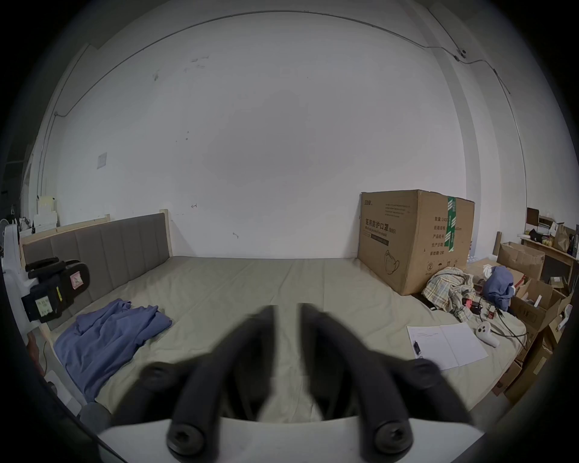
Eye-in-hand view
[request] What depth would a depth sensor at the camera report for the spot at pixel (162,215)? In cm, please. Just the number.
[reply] 107.6
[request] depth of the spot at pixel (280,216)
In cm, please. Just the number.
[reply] 119.4
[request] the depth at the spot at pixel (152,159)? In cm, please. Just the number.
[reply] 107.5
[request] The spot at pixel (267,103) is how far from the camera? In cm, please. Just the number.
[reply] 102.7
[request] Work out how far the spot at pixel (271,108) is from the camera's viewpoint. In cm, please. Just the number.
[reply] 103.8
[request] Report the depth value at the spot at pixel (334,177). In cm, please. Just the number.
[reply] 114.7
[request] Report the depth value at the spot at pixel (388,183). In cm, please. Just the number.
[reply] 113.9
